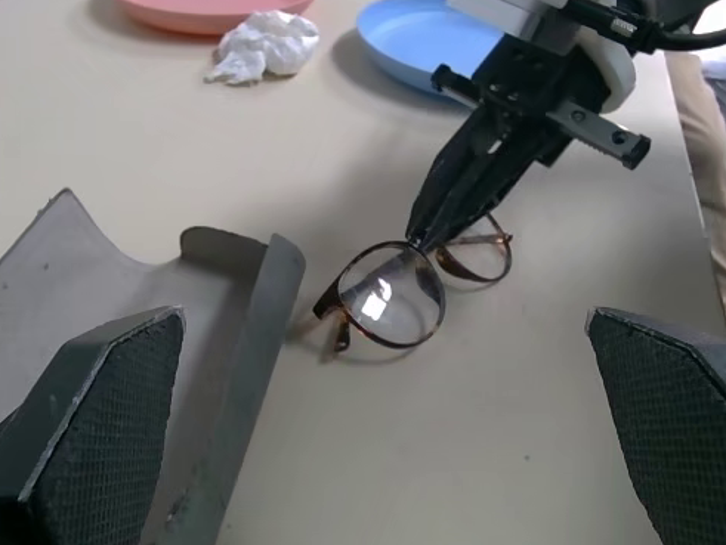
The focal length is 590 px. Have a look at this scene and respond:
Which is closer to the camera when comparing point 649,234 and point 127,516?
point 127,516

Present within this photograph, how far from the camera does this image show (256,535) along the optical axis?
18.5cm

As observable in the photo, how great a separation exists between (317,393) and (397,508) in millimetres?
54

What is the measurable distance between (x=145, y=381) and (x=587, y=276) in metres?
0.259

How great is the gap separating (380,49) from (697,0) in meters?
0.216

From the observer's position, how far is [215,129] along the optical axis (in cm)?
37.3

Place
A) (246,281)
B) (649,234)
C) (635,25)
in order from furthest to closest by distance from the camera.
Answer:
(649,234), (246,281), (635,25)

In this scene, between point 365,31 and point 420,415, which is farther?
point 365,31

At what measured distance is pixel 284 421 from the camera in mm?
218

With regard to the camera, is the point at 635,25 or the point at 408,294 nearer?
the point at 635,25

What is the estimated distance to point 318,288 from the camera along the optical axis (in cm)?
27.1

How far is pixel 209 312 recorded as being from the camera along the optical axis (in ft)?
0.830

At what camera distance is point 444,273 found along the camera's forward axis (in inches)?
11.28

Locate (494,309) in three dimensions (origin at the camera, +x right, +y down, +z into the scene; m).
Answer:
(0.061, 0.017, 0.273)

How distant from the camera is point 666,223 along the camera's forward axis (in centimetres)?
34.2

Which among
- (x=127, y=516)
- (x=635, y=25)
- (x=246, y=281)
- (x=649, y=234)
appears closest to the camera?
(x=127, y=516)

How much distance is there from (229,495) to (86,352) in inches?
5.09

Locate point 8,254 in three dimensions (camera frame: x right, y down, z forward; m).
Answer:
(-0.143, -0.007, 0.226)

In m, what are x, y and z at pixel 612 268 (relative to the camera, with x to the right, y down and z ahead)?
(0.128, -0.002, 0.305)

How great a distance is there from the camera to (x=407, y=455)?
21.3cm

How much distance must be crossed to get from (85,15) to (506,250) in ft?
1.387

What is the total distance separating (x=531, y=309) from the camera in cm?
27.6

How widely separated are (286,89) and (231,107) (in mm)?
48
